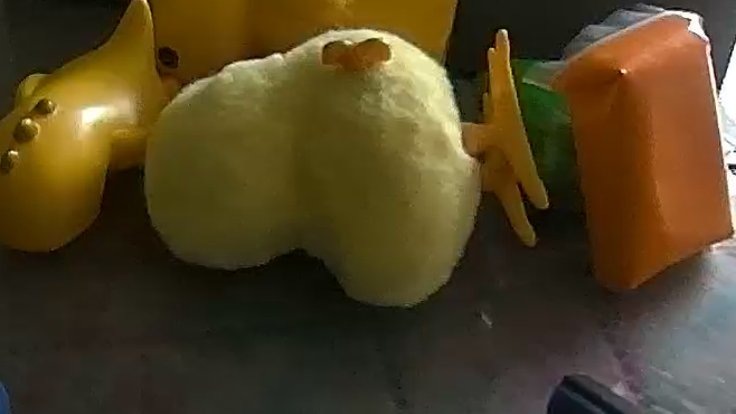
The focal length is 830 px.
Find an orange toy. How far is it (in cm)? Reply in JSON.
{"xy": [82, 120], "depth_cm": 20.1}
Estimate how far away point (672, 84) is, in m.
0.19
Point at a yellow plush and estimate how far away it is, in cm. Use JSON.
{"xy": [336, 146], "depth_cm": 18.1}
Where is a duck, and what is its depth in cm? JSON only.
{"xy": [224, 3], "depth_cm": 23.6}
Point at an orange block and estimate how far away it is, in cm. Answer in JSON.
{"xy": [641, 90], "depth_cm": 18.5}
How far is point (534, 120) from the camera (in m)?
0.20
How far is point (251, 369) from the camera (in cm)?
18.7
